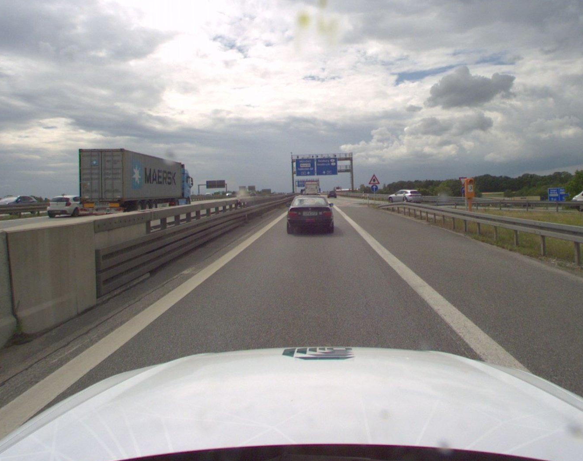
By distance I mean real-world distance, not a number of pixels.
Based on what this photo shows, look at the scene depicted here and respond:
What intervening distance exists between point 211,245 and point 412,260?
19.0ft

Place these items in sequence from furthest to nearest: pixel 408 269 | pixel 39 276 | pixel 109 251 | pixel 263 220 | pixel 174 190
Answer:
pixel 174 190, pixel 263 220, pixel 408 269, pixel 109 251, pixel 39 276

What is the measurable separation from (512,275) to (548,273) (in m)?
0.65

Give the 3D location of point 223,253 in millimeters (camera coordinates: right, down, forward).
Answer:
(-1668, 536, 10817)

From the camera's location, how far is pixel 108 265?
637 centimetres

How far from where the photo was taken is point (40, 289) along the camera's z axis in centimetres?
503

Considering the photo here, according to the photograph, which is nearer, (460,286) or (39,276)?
(39,276)

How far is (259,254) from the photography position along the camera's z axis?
410 inches

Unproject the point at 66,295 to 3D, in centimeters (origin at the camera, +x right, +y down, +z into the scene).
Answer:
(-272, 77, 543)

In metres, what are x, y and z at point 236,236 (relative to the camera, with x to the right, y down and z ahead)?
(-1.84, 0.18, 14.62)

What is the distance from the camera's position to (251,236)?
570 inches

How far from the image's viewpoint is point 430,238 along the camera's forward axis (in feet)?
41.7

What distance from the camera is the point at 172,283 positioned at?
744 centimetres

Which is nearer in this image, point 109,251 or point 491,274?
point 109,251

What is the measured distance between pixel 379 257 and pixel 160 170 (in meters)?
24.3

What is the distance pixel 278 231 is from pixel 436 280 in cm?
952

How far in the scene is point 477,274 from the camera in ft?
24.4

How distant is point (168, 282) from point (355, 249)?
16.1 feet

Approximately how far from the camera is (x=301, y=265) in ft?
28.5

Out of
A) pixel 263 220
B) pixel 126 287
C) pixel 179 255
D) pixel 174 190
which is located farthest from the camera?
pixel 174 190

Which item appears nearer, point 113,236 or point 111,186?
point 113,236

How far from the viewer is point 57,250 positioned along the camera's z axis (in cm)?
524

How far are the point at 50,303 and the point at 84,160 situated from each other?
19863mm
